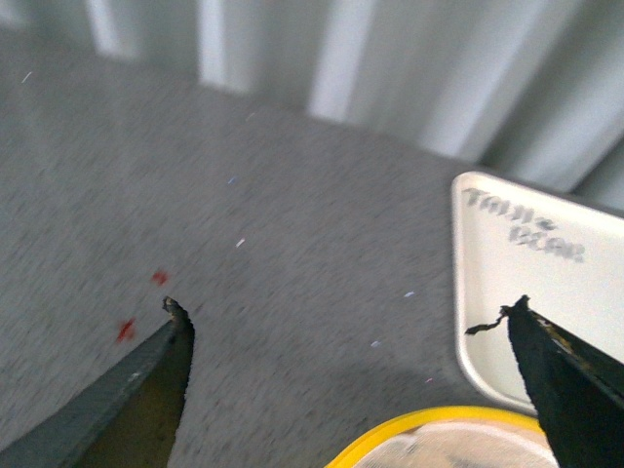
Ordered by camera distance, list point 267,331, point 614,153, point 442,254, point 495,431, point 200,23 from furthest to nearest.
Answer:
1. point 614,153
2. point 200,23
3. point 442,254
4. point 267,331
5. point 495,431

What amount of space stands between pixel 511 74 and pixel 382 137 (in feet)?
0.508

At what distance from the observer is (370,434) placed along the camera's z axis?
7.09 inches

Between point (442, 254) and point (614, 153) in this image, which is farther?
point (614, 153)

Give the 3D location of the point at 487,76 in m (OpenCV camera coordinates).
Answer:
(0.187, -0.174, 0.410)

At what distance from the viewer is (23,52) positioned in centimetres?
47.3

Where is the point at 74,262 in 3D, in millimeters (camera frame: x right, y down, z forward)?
(-176, 17, 286)

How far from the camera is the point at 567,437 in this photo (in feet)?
0.256

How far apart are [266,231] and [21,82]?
0.339 meters

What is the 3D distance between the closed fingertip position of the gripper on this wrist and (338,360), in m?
0.189

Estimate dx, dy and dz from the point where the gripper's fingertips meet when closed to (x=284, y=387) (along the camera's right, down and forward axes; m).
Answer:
(-0.027, 0.076, 0.156)

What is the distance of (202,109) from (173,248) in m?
0.228

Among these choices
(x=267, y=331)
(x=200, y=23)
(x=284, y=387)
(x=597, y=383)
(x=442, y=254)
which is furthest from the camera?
(x=200, y=23)

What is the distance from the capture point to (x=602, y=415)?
0.230ft

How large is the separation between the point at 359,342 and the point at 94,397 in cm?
24.1

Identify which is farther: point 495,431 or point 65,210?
point 65,210

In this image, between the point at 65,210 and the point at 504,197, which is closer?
the point at 65,210

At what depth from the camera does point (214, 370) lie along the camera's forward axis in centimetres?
25.6

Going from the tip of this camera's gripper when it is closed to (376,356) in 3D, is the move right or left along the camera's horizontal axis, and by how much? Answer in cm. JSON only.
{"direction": "right", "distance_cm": 3.9}

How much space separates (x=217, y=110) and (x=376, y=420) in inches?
15.38

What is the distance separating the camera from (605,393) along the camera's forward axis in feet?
0.228

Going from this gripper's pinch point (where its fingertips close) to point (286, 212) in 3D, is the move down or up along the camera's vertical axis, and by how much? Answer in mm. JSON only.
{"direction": "up", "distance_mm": 49}

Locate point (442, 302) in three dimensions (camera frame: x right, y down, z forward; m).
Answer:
(0.113, 0.054, 0.336)

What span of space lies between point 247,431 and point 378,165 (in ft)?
1.120

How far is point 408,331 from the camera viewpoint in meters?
0.307

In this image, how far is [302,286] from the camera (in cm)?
32.0

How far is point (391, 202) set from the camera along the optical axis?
1.412 ft
